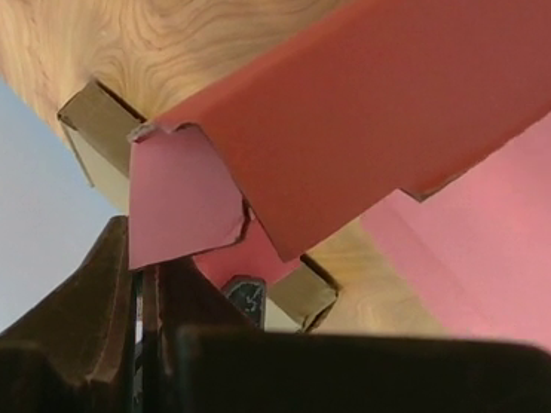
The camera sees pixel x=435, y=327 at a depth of 0.311 m.
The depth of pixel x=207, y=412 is 0.033 m.
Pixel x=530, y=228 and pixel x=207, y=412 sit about 0.174 m from each other.
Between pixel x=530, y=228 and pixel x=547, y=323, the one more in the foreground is pixel x=530, y=228.
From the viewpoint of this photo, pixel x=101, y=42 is 0.332 m away.
